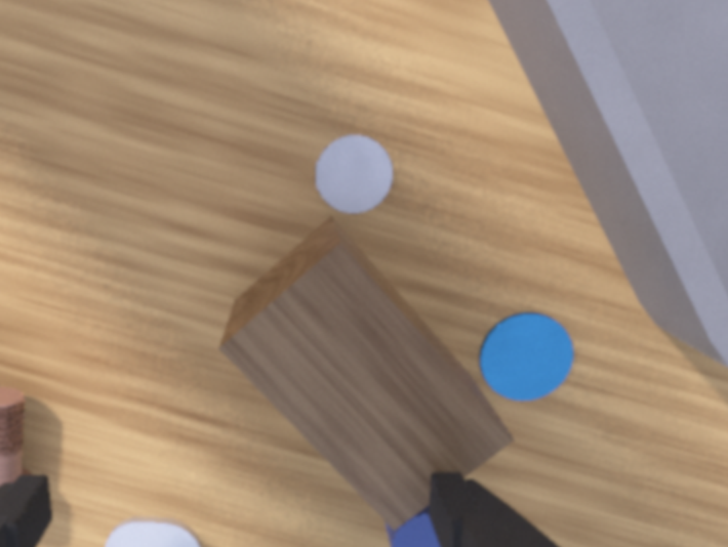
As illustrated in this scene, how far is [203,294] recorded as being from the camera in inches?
6.99

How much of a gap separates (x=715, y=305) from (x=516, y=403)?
5.7cm

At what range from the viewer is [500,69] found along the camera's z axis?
17.3 centimetres

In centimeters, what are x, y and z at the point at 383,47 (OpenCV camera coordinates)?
(0.4, -5.3, 16.9)

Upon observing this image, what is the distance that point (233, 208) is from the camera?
0.569 feet

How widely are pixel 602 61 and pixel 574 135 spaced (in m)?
0.025

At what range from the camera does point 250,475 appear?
0.624 ft

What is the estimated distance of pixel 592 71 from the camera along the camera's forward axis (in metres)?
0.143

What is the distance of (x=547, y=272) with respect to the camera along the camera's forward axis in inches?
7.29

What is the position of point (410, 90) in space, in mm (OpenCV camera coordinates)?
(11, -44, 172)

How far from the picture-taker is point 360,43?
0.552 ft

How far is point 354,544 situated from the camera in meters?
0.198

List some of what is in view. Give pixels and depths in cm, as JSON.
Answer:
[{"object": "coin", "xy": [354, 174], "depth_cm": 17.3}, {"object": "block", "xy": [360, 374], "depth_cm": 14.5}]
